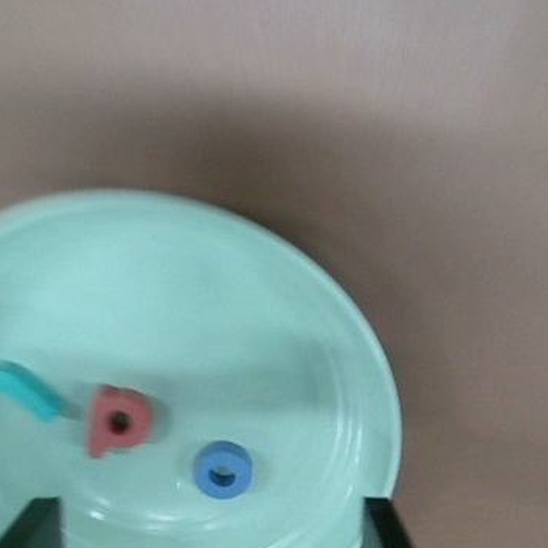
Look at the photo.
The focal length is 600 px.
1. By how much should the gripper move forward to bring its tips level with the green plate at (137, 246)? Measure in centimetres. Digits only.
6.2
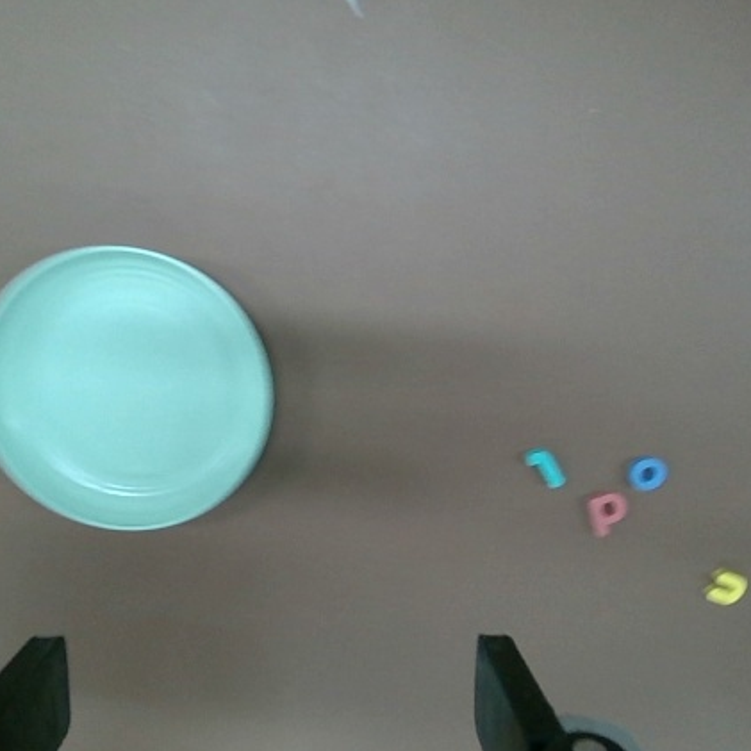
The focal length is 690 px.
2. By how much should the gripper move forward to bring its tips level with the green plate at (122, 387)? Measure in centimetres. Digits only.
32.3
